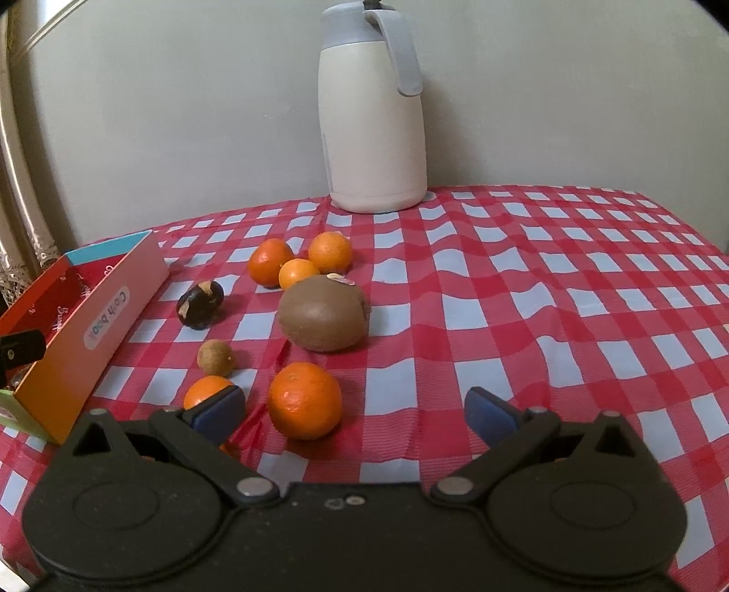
Is the surface at [481, 390] or is the surface at [542, 266] the farther one from the camera? It's the surface at [542, 266].
Which is more close to camera, the surface at [417, 253] or the surface at [399, 454]? The surface at [399, 454] is in front.
From the viewpoint of this shot, is the surface at [356, 189] under 70 cm away? Yes.
Depth of the surface at [379, 457] from the viewer? It's about 15.5 cm away.
For this image, determine the depth of the surface at [118, 198]. I'd estimate 53.1 cm.
Say how far the surface at [417, 253] is from the surface at [379, 457]. I'd say 20.6 cm.
Not the pixel distance, the real one: how far is the surface at [481, 390] from the surface at [356, 189]? 32.0 cm or so.
